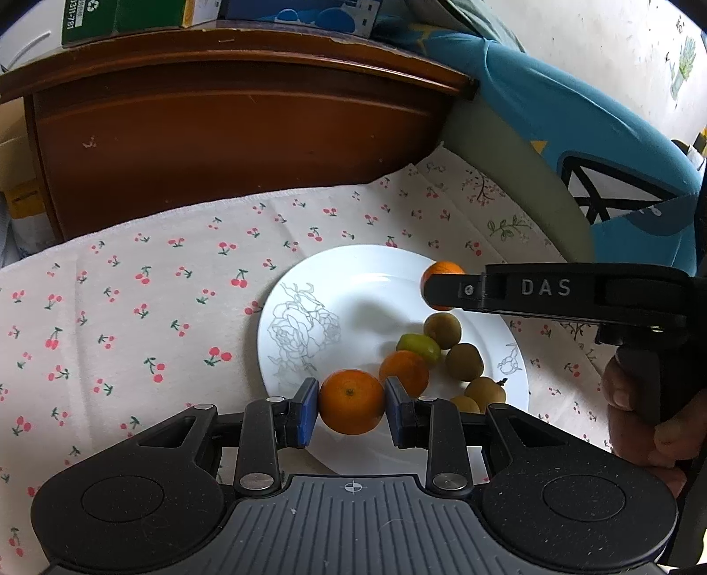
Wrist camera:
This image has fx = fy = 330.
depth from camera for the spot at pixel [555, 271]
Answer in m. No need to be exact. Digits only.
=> 0.10
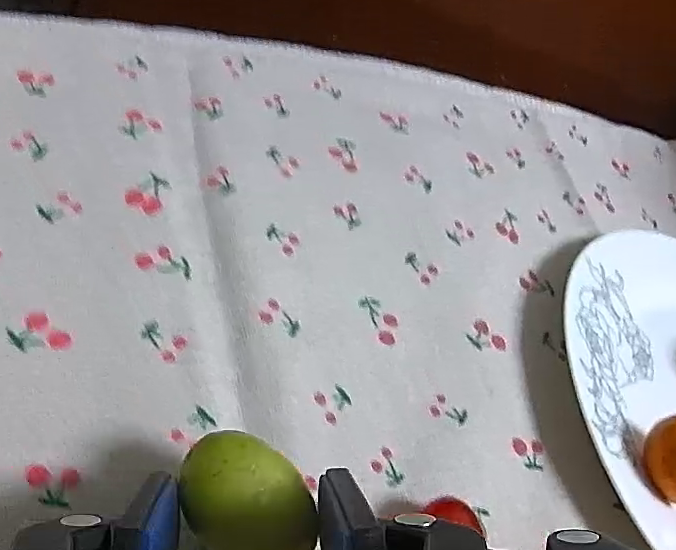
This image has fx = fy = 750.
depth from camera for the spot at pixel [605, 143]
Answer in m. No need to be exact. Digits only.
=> 0.40
